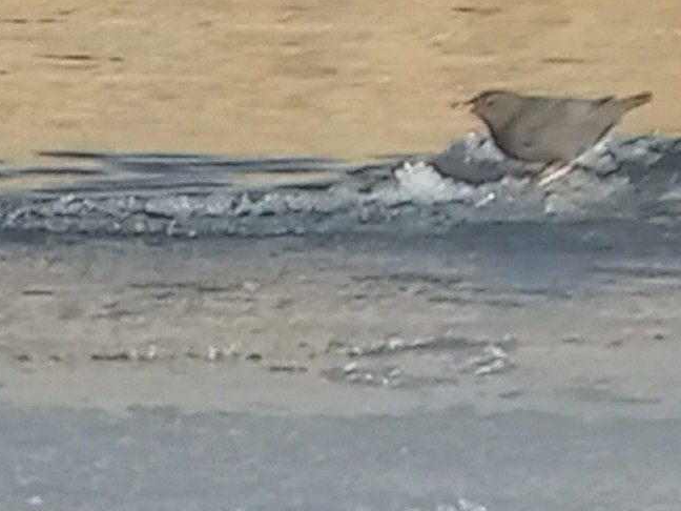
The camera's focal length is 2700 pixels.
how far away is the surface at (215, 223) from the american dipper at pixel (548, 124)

Straight line: 1.0 feet.

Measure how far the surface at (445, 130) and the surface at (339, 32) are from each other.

~0.4 feet

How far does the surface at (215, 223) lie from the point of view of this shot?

The camera is 7.8 feet from the surface at (215, 223).

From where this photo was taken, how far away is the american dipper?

7.9 feet from the camera.

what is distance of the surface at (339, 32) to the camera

I'd estimate 7.9 feet.

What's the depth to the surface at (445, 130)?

Somewhere near 7.9 feet.

